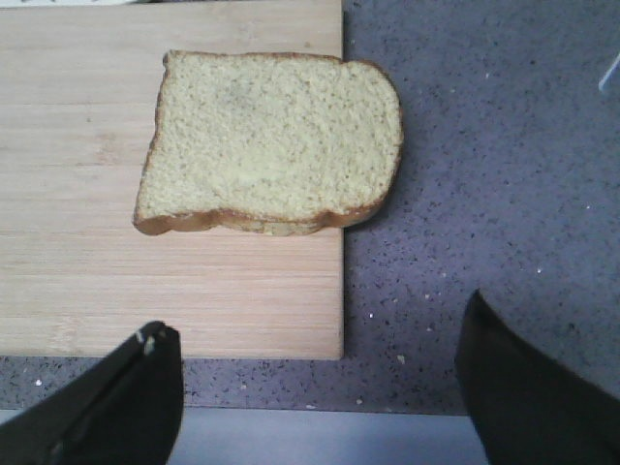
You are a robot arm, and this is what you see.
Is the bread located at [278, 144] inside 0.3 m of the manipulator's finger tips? Yes
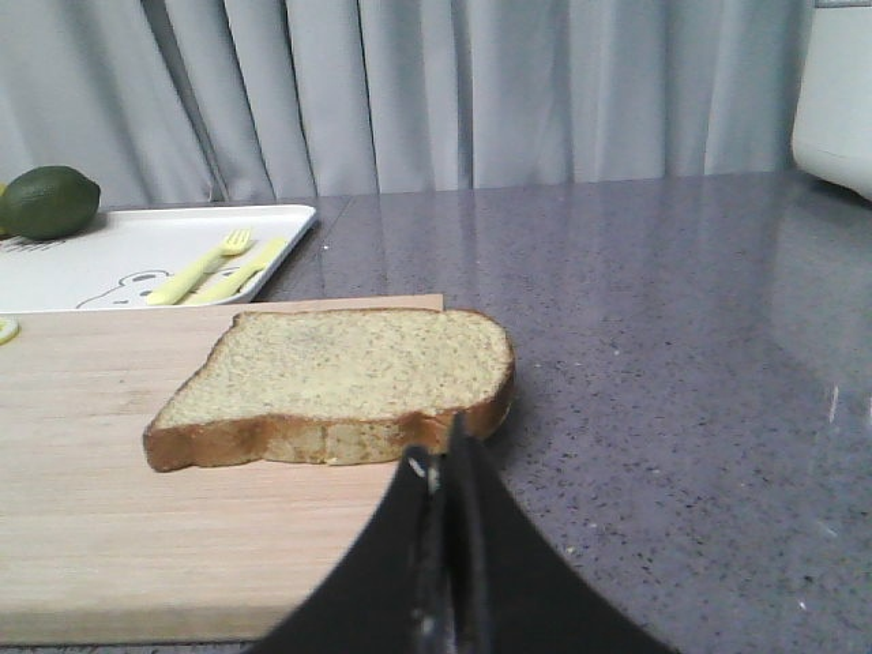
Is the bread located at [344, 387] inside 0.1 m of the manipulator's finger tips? No
